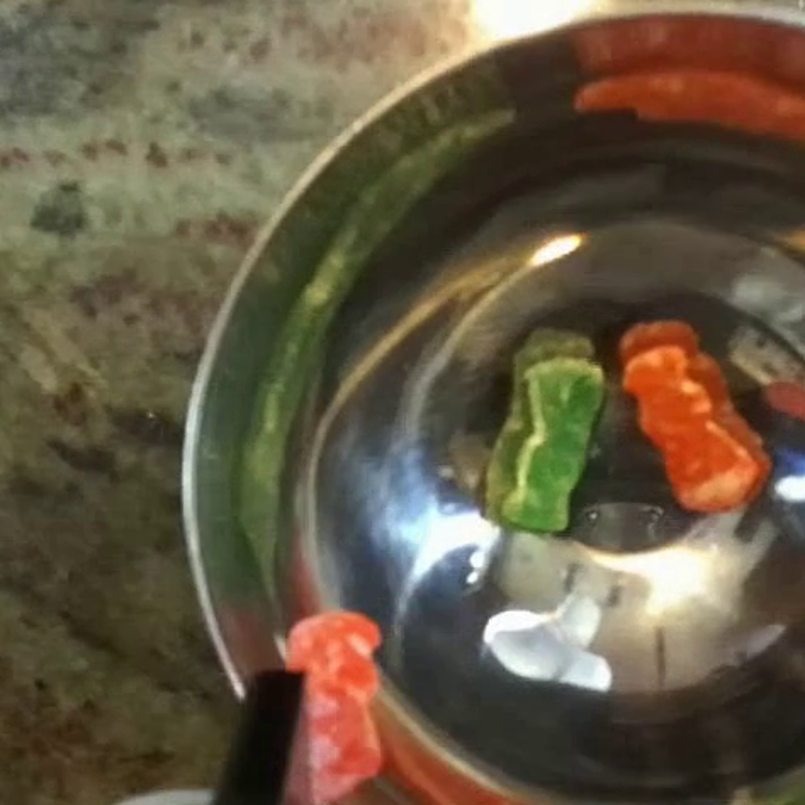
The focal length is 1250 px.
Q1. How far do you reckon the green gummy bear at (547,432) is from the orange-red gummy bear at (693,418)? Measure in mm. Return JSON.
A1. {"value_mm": 23}

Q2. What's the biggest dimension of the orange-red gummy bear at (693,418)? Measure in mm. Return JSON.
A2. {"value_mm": 29}

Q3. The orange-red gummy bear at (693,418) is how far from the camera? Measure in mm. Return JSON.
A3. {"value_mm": 200}

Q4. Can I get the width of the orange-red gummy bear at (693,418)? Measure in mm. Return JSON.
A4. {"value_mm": 13}

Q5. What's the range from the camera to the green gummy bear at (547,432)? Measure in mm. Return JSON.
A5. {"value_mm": 203}

